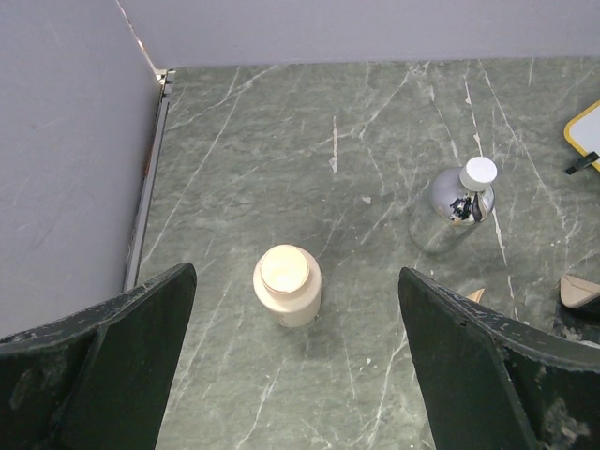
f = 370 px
From the end effector fingertips to the bottle at (457, 202) it is thirty centimetres.
